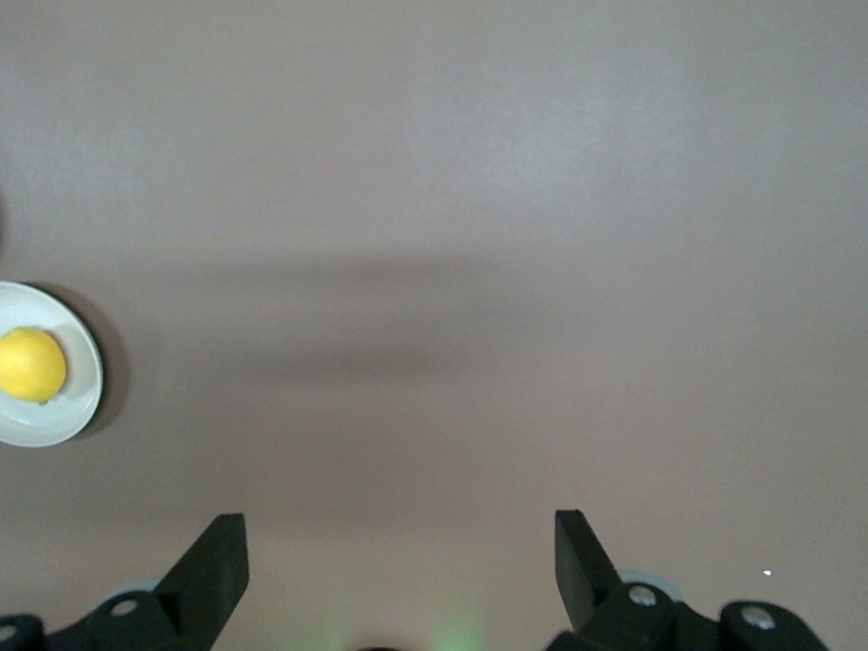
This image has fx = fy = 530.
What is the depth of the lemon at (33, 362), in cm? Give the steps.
Actual size ≈ 8.0 cm
Endpoints: (33, 328), (33, 400)
Size in the image = 400 − 328 = 72 px
Depth = focal length × actual size ÷ size in the image = 530 × 8.0 ÷ 72 = 58.9 cm
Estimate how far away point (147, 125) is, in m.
0.553
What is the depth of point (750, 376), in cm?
57.9
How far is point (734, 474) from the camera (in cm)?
60.8
